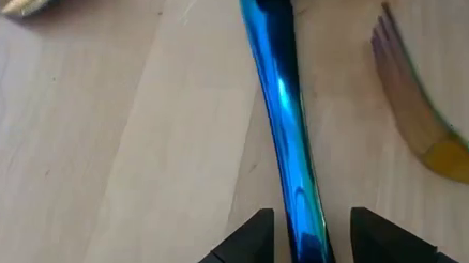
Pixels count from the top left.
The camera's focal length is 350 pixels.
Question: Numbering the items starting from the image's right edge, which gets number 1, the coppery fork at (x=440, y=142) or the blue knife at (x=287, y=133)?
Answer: The coppery fork.

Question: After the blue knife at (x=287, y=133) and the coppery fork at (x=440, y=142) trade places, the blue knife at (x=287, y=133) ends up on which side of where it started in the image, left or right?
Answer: Right.

